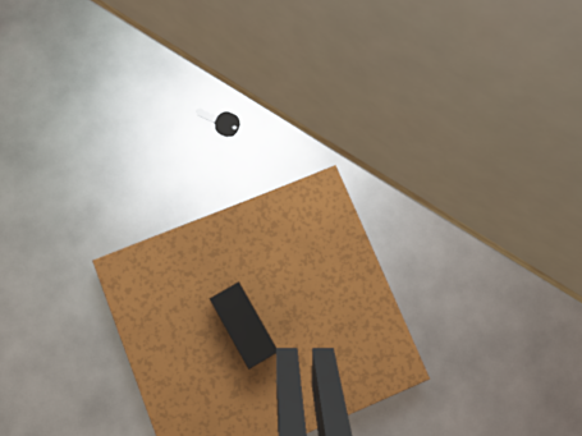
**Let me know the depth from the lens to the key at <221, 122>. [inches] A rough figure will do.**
about 20 in

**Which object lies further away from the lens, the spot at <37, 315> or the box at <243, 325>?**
the spot at <37, 315>

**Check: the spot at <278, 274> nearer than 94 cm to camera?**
yes

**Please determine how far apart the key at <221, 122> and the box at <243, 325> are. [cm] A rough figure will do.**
about 20 cm

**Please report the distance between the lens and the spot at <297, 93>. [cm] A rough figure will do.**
about 136 cm

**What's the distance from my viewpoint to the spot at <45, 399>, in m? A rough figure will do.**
about 0.47 m

